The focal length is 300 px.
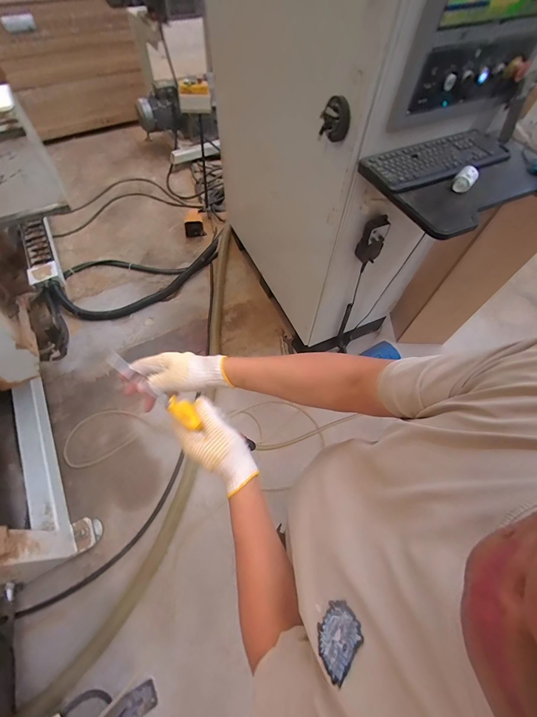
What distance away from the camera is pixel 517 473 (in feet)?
0.653

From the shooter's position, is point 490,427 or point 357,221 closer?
point 490,427

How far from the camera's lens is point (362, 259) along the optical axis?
1.154 m

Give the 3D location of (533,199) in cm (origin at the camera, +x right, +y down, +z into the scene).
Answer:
(71.5, -42.9, 81.2)

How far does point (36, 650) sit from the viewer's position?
1101 millimetres

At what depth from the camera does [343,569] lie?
0.279m

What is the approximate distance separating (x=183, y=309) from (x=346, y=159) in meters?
1.340

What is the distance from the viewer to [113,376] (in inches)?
66.44

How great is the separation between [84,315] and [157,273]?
1.708ft

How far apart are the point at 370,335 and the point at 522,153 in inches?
43.56

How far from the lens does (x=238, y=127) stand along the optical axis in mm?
1412

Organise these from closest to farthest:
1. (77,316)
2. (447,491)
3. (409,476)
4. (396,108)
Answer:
(447,491), (409,476), (396,108), (77,316)

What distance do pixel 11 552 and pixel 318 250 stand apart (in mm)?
1438

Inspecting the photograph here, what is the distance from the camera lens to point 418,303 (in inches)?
65.51

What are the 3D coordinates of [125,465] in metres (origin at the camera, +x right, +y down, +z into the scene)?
(-0.674, 0.505, 1.418)

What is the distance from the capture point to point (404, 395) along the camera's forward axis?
13.61 inches

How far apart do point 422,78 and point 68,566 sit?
6.454 feet

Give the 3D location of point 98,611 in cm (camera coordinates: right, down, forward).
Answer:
(-66.8, 99.5, 118.4)

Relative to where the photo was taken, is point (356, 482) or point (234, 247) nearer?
point (356, 482)

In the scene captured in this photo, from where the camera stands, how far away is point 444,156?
81.2 cm

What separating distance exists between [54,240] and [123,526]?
6.484ft

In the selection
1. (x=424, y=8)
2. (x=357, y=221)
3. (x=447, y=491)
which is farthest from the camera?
(x=357, y=221)
